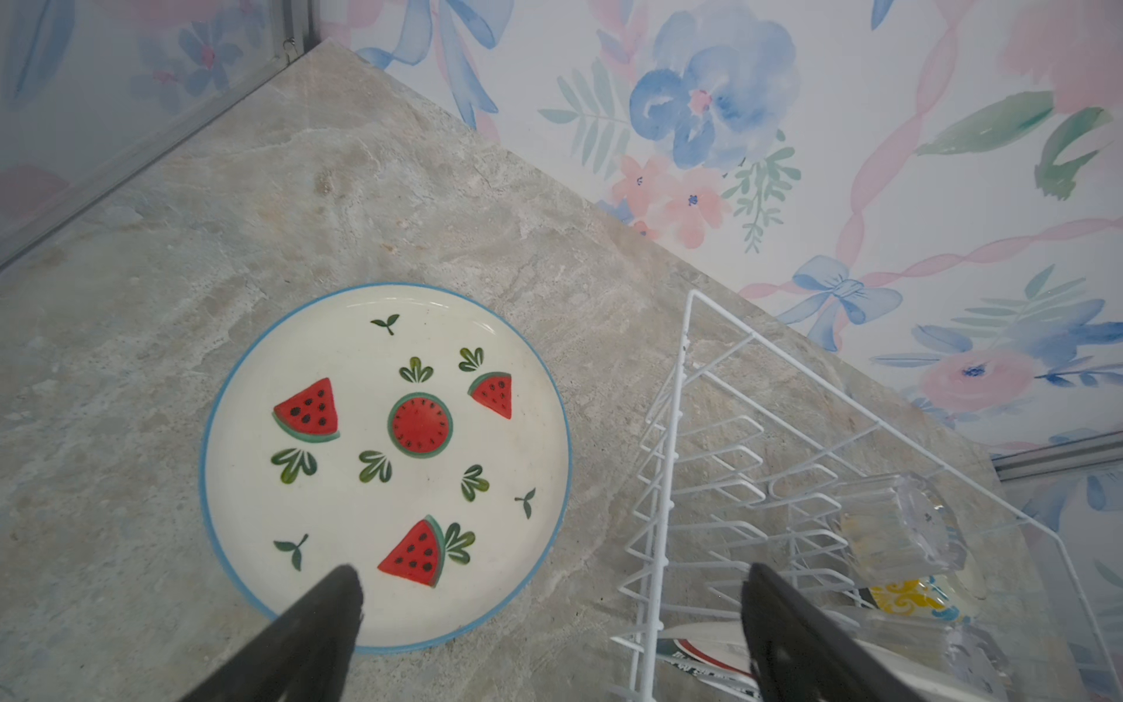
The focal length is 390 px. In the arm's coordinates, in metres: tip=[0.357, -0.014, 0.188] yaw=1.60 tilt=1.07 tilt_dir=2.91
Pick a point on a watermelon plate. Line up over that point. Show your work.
Watermelon plate: at (390, 468)
Where the gripper would land: (430, 605)
Offset right in the picture: about -0.033 m
Offset up in the picture: about 0.067 m
Picture right, in the arm's axes = (cos(yaw), sin(yaw)) = (cos(1.60), sin(1.60)) = (-0.029, 1.000)
Picture up, in the arm's axes = (-sin(yaw), cos(yaw)) = (-1.000, -0.029)
Move = offset right * picture right + offset up * picture up = -0.033 * (-0.029, 1.000) + 0.067 * (-1.000, -0.029) = (-0.066, -0.035) m
New position = tip + move = (0.357, -0.014) + (-0.066, -0.035) = (0.291, -0.049) m
Length of the move = sqrt((-0.066)^2 + (-0.035)^2) = 0.075 m
Lined up already (within 0.02 m)? 0.075 >= 0.02, so no
